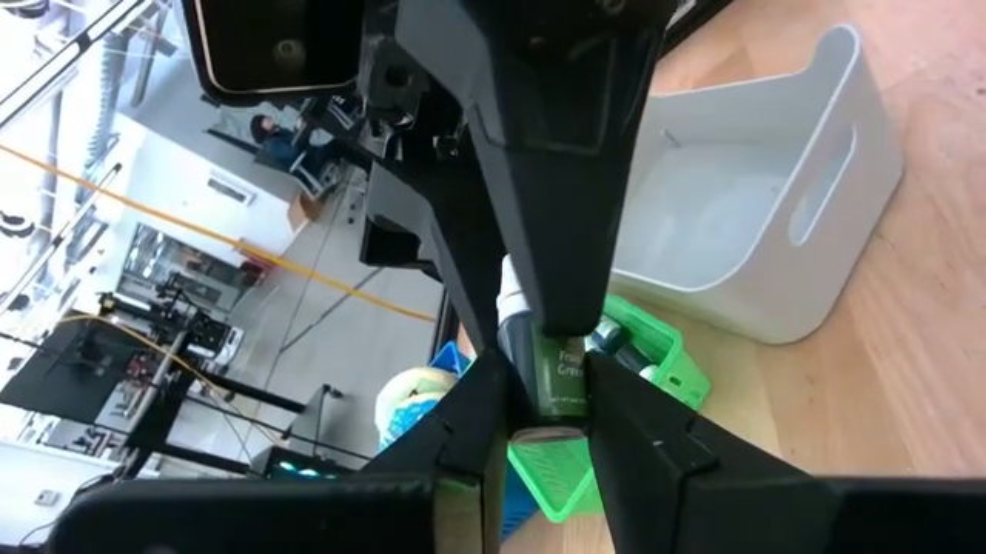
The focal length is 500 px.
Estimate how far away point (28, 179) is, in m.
3.830
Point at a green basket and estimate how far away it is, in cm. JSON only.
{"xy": [552, 463], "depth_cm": 29.8}
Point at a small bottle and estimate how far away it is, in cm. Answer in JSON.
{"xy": [546, 356], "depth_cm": 9.6}
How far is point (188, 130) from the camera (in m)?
4.947
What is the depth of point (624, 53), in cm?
10.1
